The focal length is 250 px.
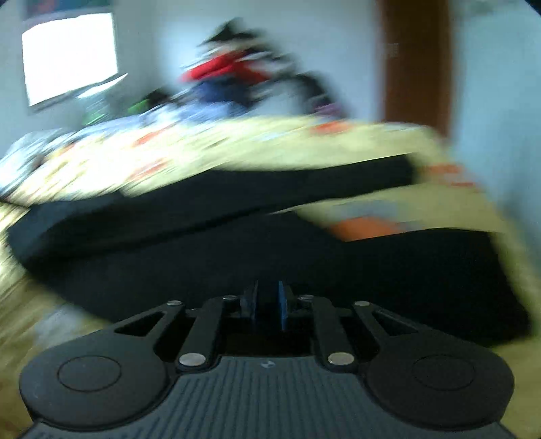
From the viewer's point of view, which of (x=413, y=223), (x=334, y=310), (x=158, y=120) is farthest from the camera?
(x=158, y=120)

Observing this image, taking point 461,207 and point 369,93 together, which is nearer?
point 461,207

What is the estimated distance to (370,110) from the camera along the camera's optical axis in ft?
7.046

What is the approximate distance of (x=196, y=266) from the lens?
20.5 cm

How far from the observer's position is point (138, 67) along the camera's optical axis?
7.823ft

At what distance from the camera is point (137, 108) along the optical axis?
2121mm

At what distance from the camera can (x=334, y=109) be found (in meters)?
2.015

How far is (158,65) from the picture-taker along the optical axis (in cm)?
248.9

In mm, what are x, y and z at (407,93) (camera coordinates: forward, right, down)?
(1885, 1314, -1265)

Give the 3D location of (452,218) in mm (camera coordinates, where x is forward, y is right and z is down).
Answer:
(243, 218, -10)

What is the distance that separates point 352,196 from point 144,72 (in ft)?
11.027

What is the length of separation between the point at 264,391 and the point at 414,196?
31.6cm

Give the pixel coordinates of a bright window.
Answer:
(71, 54)

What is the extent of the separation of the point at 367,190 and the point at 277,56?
2.126 m

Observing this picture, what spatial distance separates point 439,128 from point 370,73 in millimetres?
860

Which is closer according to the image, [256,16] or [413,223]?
[413,223]

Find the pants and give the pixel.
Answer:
(237, 243)

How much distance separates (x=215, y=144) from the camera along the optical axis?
54.8cm

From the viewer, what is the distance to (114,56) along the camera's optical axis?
80.23 inches
